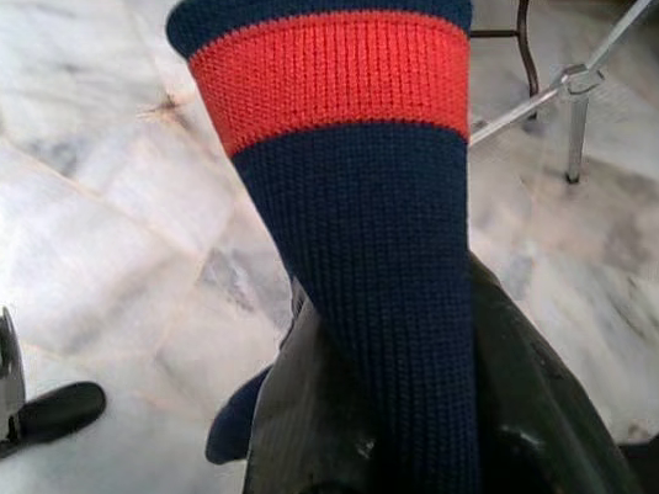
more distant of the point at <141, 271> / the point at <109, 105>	the point at <109, 105>
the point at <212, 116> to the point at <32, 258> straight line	850 millimeters
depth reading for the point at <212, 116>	66 millimeters
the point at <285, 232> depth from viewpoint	62 millimeters
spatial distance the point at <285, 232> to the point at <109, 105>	1011 millimeters
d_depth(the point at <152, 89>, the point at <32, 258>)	199 millimeters
